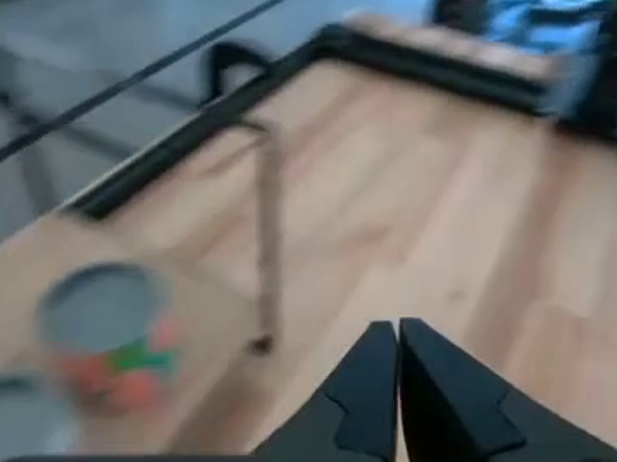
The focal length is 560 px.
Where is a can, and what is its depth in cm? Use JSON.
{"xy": [105, 321], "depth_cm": 28.6}
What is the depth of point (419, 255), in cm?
48.3
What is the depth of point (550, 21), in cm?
298.1
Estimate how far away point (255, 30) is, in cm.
293.4
